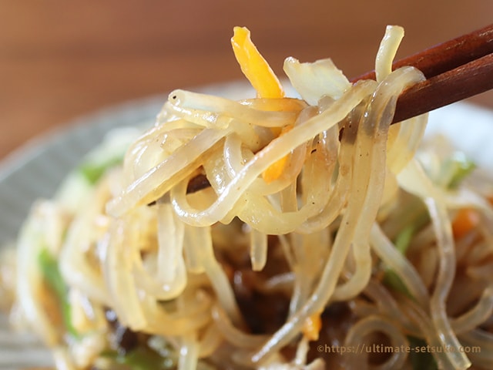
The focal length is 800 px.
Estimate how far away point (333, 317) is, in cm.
21.0
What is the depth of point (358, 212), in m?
0.170
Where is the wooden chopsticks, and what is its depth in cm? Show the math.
Pixel: (446, 74)
Opposite edges: (397, 103), (492, 48)
Span in pixels = √((492 - 397)² + (103 - 48)²) = 110 px
Real span ≈ 2.3 cm
Distance from the camera = focal length · real span / span in pixels = 800 · 2.3 / 110 = 16.7 cm
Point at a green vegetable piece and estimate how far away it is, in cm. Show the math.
Pixel: (57, 287)
Opposite edges: (43, 249), (75, 337)
Span in pixels = √((75 - 43)² + (337 - 249)²) = 94 px
Real span ≈ 3.1 cm
Distance from the camera = focal length · real span / span in pixels = 800 · 3.1 / 94 = 26.4 cm
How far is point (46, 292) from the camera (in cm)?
26.2
